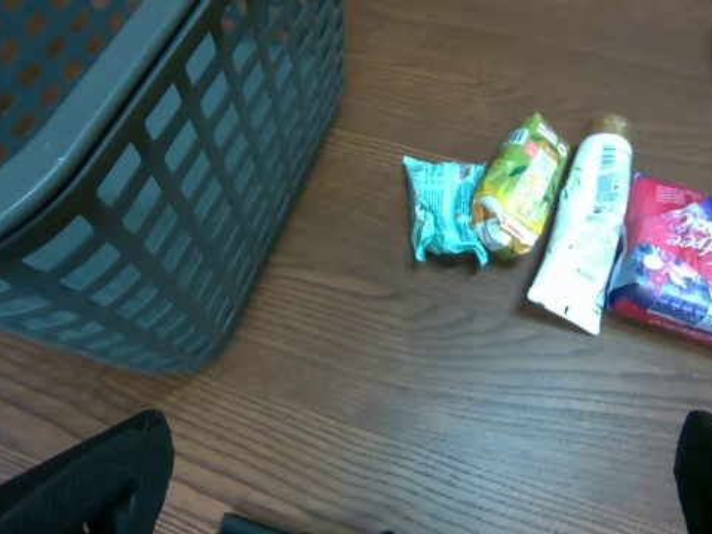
**Question:** Scanning the picture right to left like Arabic text, which would you reach first, the teal packet at (445, 183) or the white tube?
**Answer:** the white tube

**Question:** Which gripper side, right or left, should face the white tube for a sideways push, as the camera sees it?
**Answer:** right

